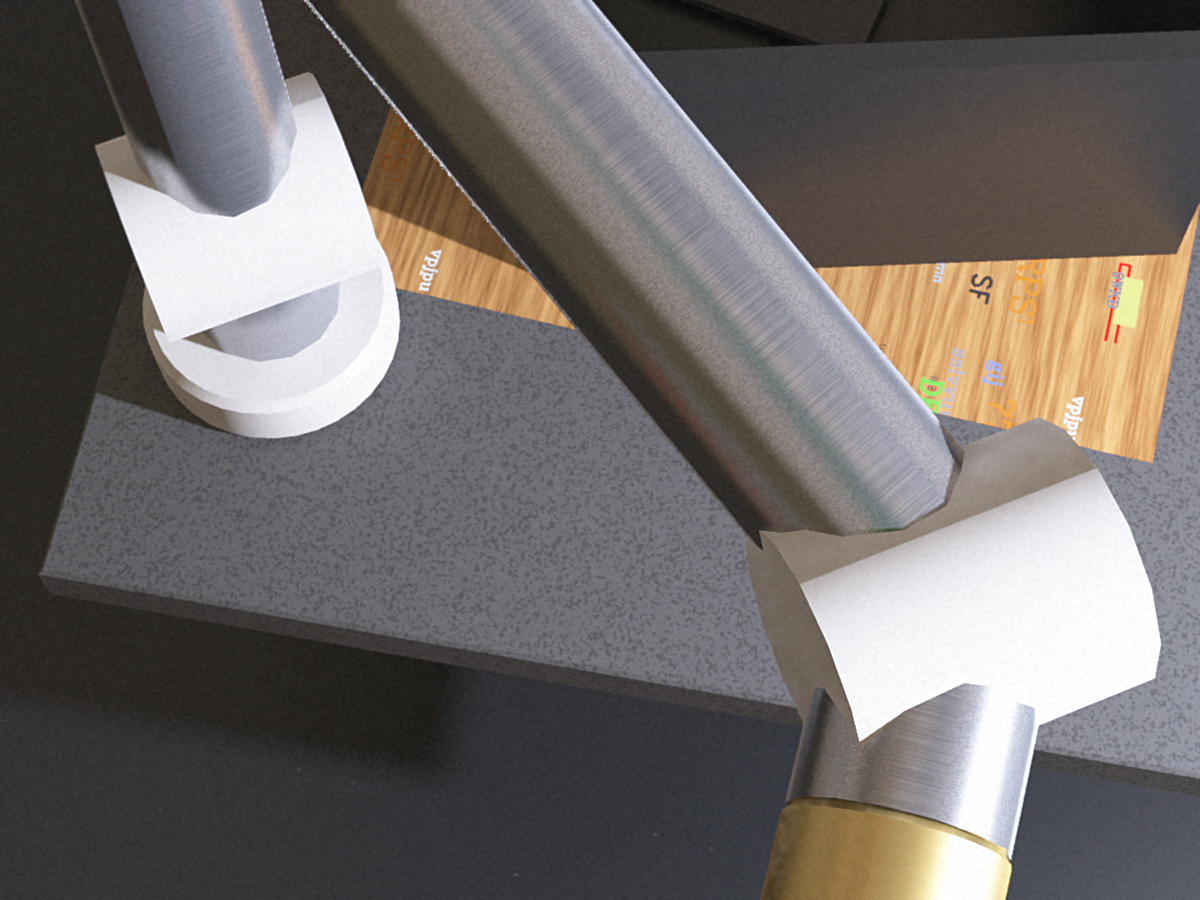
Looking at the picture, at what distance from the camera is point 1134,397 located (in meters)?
1.074

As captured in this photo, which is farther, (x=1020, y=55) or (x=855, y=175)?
(x=855, y=175)

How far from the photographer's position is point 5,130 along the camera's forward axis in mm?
1844

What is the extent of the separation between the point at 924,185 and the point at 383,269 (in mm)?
248

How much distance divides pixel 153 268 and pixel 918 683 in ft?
1.360

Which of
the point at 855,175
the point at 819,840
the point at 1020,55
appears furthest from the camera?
the point at 855,175

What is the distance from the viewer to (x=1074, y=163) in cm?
102.2

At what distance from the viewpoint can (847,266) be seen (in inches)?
43.41

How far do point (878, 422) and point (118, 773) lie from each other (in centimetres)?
106.9

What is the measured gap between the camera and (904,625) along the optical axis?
0.661 m

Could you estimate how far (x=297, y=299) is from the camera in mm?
1010

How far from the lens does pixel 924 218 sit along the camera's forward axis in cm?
106.3

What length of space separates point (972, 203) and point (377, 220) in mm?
282

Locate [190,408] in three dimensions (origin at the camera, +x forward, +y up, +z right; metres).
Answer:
(1.069, 0.019, -0.188)

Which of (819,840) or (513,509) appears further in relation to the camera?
(513,509)

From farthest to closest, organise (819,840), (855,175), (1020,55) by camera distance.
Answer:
(855,175) > (1020,55) > (819,840)

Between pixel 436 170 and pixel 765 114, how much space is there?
21.2 centimetres

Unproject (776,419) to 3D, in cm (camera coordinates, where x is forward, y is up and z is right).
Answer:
(67.5, 0.9, 5.1)

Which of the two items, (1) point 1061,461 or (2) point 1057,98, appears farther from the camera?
(2) point 1057,98

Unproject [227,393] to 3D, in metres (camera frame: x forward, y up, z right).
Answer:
(1.042, 0.025, -0.167)

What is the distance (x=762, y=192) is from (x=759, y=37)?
14.7 cm

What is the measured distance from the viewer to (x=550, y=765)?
1.632 metres

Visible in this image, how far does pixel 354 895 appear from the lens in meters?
1.597
